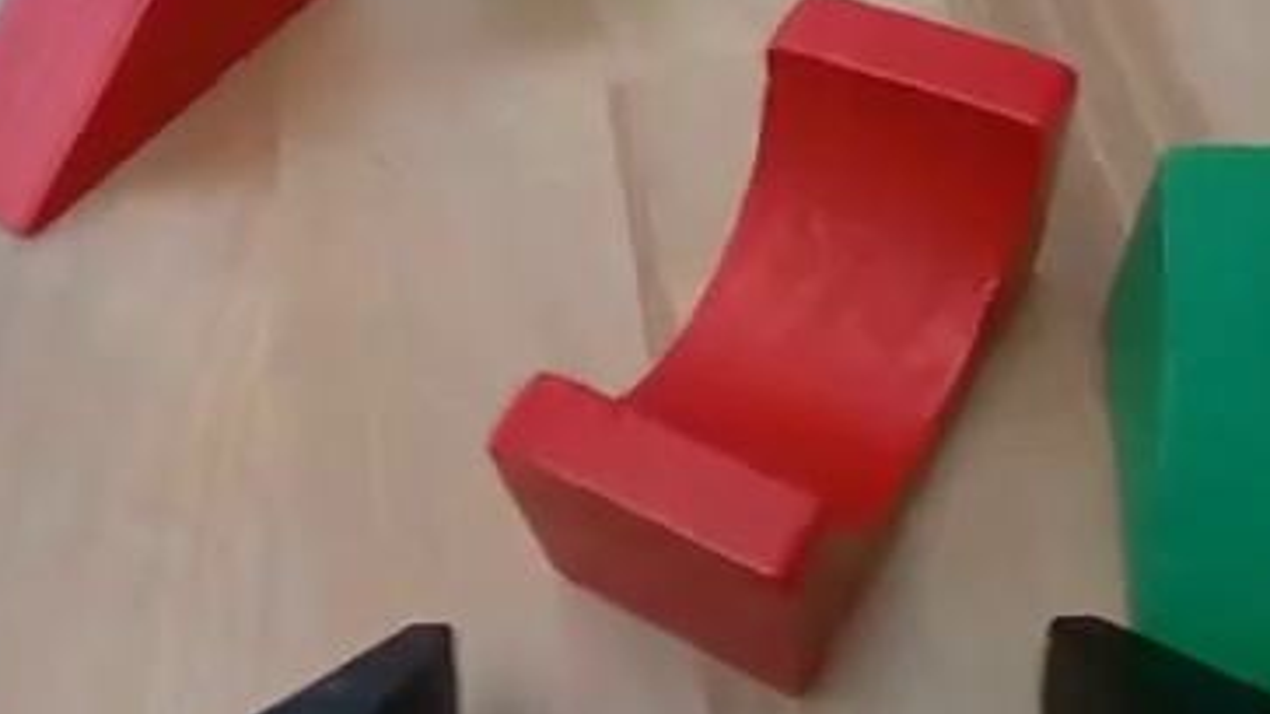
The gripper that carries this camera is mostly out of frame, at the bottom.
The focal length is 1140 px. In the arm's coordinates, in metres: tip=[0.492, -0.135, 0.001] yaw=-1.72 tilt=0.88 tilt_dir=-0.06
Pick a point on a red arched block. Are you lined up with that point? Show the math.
Red arched block: pixel (795, 327)
Where the gripper would land if it went straight down: (750, 692)
Gap right in the image ≈ 0.008 m
Gap up in the image ≈ 0.036 m
Image right, in the arm's axes = (cos(yaw), sin(yaw)) = (cos(-1.72), sin(-1.72)) = (-0.149, -0.989)
Image up, in the arm's axes = (-sin(yaw), cos(yaw)) = (0.989, -0.149)
Move = gap right × image right + gap up × image up = 0.008 × (-0.149, -0.989) + 0.036 × (0.989, -0.149) = (0.034, -0.013) m
New position = tip + move = (0.492, -0.135) + (0.034, -0.013) = (0.526, -0.148) m
Length of the move = √(0.034² + (-0.013)²) = 0.036 m
Lined up (within 0.02 m)? 0.036 ≥ 0.02, so no
